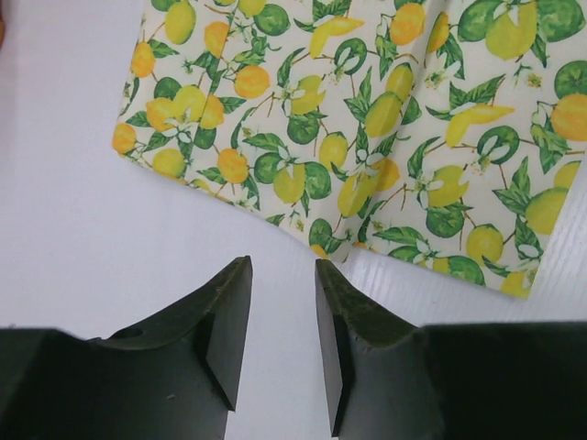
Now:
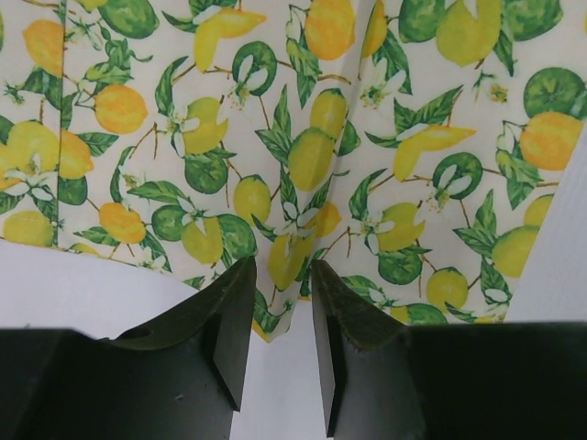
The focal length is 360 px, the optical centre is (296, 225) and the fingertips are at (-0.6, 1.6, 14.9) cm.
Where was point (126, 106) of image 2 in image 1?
[255, 80]
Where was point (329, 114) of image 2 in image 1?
[400, 80]
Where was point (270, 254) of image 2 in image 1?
[340, 191]
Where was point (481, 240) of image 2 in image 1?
[517, 200]
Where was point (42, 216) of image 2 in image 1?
[180, 154]
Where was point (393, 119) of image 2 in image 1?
[448, 97]
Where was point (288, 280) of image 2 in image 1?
[353, 210]
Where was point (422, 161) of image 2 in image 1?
[469, 132]
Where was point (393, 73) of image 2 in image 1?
[451, 63]
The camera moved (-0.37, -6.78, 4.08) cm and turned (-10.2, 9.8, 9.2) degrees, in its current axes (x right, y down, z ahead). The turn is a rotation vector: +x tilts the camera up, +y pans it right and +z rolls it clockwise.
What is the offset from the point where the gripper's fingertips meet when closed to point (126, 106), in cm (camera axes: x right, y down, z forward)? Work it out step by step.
In image 1: (255, 80)
Lens distortion: small
Without the rotation = (255, 80) rotated by (10.2, -9.8, -9.2) degrees = (152, 6)
Disparity in y = 6 − 106 = -100 px
Pixels from centre = 6 − 225 = -219 px
Depth = (focal length × move down − pixels from centre × move ahead) / disparity = (360 × (-6.78) − (-219) × 4.08) / (-100) = (-2440.8 − (-893.52)) / (-100) = -1547.28 / (-100) = 15.5 cm
Right of the camera = (x − centre x) × depth / focal length = (126 − 296) × 15.5 / 360 = -7.3 cm
Down from the camera = (y − centre y) × depth / focal length = (106 − 225) × 15.5 / 360 = -5.1 cm
Offset = (right, down, depth) − fingertips = (-7.3, -5.1, 15.5) − (-0.6, 1.6, 14.9) = (-6.7, -6.7, 0.6) cm
Between the fingers? no
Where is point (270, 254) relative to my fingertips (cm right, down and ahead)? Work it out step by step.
In image 1: (340, 191)
Lens distortion: small
Without the rotation = (340, 191) rotated by (10.2, -9.8, -9.2) degrees = (267, 123)
Disparity in y = 123 − 254 = -131 px
Pixels from centre = 123 − 225 = -102 px
Depth = (focal length × move down − pixels from centre × move ahead) / disparity = (360 × (-6.78) − (-102) × 4.08) / (-131) = (-2440.8 − (-416.16)) / (-131) = -2024.64 / (-131) = 15.5 cm
Right of the camera = (x − centre x) × depth / focal length = (270 − 296) × 15.5 / 360 = -1.1 cm
Down from the camera = (y − centre y) × depth / focal length = (254 − 225) × 15.5 / 360 = 1.2 cm
Offset = (right, down, depth) − fingertips = (-1.1, 1.2, 15.5) − (-0.6, 1.6, 14.9) = (-0.5, -0.4, 0.6) cm
Between the fingers? maybe
